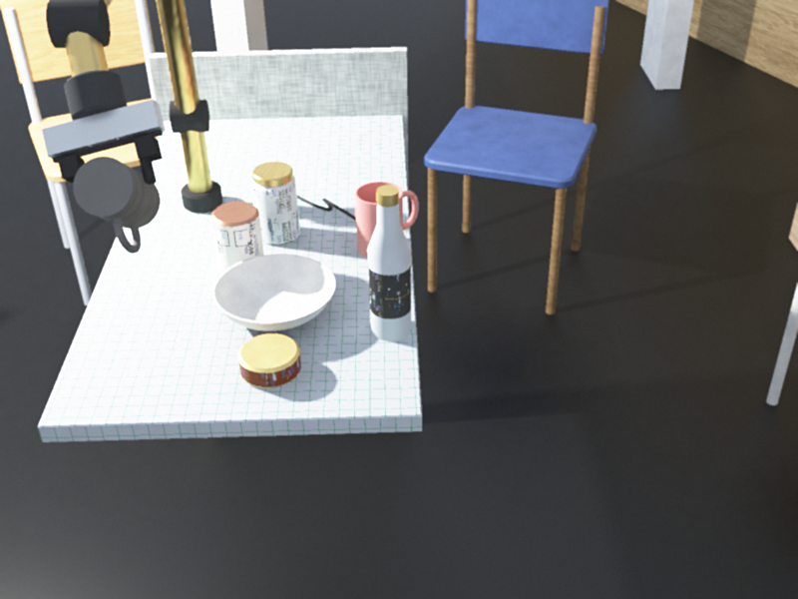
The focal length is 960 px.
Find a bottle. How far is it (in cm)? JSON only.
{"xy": [389, 271], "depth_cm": 132.6}
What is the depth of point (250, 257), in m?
1.504
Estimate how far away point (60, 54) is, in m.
2.966
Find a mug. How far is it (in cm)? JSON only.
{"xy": [117, 197], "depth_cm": 106.7}
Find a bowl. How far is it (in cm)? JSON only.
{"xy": [273, 291], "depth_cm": 149.9}
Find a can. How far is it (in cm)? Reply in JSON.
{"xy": [236, 234], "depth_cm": 147.2}
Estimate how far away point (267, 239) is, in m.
1.608
